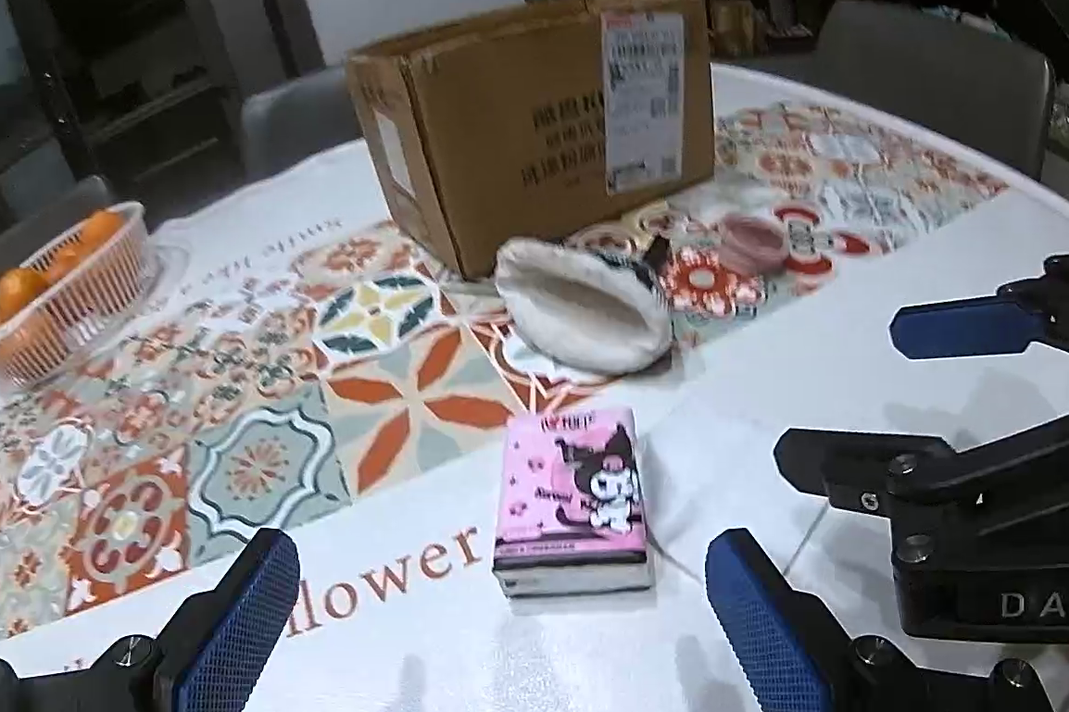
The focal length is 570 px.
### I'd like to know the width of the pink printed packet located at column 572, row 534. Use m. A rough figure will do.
About 0.05 m, judging by the image.

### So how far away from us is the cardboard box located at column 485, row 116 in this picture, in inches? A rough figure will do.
I'd say 12 in.

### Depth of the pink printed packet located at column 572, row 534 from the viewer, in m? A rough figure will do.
It's roughly 0.18 m from the lens.

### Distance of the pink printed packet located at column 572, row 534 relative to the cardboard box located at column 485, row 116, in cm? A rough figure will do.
Around 24 cm, point to point.

